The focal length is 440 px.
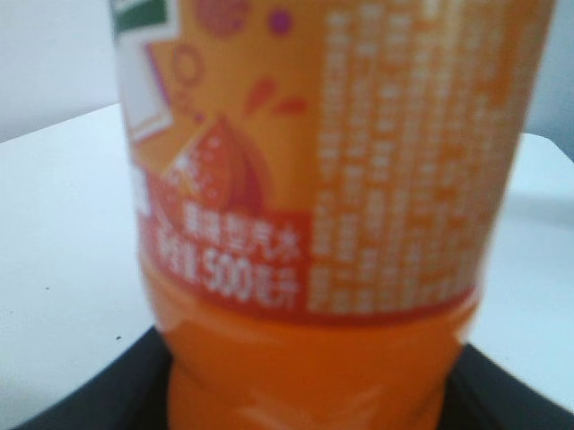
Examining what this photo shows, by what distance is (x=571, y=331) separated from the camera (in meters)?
0.168

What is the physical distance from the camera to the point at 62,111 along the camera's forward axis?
427 mm

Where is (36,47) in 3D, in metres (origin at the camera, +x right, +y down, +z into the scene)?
(-0.221, -0.135, 0.392)

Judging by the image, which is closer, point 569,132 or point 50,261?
point 50,261

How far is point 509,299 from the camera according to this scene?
182 mm

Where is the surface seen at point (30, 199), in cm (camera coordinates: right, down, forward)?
(-14.5, -0.1, 25.2)

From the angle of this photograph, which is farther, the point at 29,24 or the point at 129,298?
the point at 29,24

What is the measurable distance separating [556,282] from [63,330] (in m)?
0.202

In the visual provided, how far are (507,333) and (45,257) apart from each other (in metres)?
0.195

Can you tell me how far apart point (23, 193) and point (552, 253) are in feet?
0.937

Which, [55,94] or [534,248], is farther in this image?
[55,94]

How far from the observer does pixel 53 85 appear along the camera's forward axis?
0.413 m

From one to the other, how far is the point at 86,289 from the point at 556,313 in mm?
188

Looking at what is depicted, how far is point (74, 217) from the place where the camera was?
0.237m

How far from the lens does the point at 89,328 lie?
16.1cm

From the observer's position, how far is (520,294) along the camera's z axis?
0.186 meters

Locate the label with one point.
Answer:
(314, 225)

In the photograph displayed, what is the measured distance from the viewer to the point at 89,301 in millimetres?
174
